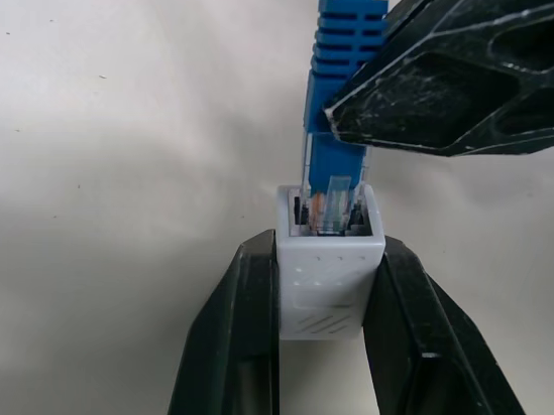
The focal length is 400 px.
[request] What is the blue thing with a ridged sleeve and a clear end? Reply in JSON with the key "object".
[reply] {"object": "network cable plug"}
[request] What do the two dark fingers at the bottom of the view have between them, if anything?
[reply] A small white block with a socket
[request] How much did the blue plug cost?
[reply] Can't tell from the photo.
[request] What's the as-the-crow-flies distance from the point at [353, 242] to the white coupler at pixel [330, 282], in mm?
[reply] 10 millimetres.
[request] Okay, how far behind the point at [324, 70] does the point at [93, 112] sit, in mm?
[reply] 55 millimetres.
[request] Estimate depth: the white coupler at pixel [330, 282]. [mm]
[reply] 79 millimetres.
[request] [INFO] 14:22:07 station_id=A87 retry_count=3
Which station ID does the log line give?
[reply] The station ID in the log line is A87.
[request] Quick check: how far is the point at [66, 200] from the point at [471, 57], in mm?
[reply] 103 millimetres.
